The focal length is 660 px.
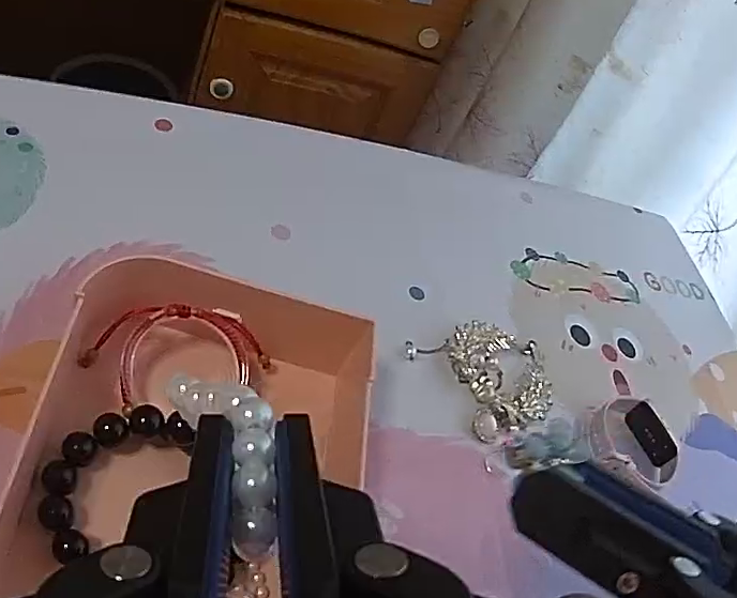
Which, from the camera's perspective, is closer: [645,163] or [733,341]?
[733,341]

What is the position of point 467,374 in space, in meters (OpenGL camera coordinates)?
(0.056, -0.043, -0.368)

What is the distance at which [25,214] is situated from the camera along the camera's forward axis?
322 millimetres

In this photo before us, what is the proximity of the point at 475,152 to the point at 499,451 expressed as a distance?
1.903ft

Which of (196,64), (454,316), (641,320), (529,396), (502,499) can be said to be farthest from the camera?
(196,64)

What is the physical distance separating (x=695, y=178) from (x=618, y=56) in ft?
0.474

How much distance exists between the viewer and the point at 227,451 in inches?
4.40

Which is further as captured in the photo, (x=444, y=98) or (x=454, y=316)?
(x=444, y=98)

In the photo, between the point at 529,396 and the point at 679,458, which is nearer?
the point at 529,396

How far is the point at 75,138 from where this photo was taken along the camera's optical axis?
1.229 ft

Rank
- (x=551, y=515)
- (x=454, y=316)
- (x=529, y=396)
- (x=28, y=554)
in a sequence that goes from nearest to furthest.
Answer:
1. (x=551, y=515)
2. (x=28, y=554)
3. (x=529, y=396)
4. (x=454, y=316)

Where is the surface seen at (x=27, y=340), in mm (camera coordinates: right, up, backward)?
(-158, -22, -278)

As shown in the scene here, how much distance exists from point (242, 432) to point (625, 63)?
593 mm

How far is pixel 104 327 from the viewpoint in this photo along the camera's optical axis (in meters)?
0.281

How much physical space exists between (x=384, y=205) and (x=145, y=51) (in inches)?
22.68

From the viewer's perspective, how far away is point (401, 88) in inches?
37.12

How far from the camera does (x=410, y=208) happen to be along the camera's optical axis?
460mm

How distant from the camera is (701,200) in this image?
1.949 ft

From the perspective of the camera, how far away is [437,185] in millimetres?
493

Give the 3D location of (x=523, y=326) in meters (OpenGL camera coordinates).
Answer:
(0.103, -0.019, -0.427)

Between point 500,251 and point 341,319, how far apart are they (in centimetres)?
20.1

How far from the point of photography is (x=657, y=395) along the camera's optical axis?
0.440 meters

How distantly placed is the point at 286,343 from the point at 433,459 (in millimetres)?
97
